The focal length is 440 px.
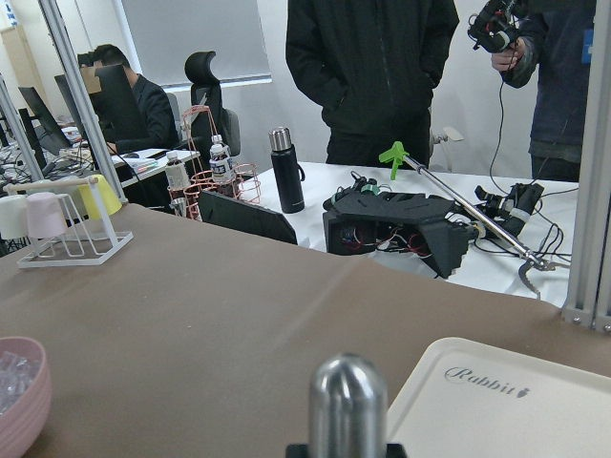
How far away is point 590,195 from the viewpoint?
0.47 meters

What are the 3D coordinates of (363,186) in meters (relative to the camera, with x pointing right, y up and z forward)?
(0.143, 0.104, 1.115)

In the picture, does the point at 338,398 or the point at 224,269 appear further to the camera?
the point at 224,269

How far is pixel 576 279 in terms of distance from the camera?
52.4 cm

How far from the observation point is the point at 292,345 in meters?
0.61

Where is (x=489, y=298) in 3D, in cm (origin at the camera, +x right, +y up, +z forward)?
(25.8, -10.0, 62.3)

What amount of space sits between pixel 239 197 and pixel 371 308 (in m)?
0.86

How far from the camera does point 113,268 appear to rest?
92.5 centimetres

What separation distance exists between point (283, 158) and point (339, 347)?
2.480ft

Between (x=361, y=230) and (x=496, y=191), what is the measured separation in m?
0.44

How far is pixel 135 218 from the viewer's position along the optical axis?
117.8 cm

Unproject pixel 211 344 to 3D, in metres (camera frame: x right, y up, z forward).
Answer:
(-0.137, -0.170, 0.638)

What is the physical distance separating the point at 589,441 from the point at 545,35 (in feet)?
4.26

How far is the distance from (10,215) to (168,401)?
0.65 metres

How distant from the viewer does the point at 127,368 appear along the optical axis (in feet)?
2.05

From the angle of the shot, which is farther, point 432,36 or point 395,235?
point 432,36

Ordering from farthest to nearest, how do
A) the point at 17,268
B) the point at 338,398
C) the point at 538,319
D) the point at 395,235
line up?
the point at 17,268 → the point at 395,235 → the point at 538,319 → the point at 338,398

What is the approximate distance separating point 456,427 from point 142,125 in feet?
6.57

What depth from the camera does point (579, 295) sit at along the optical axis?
0.53 meters

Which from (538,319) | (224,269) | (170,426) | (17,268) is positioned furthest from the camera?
(17,268)

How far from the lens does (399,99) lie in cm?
149.6

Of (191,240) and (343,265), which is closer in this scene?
(343,265)

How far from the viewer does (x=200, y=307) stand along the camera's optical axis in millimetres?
732
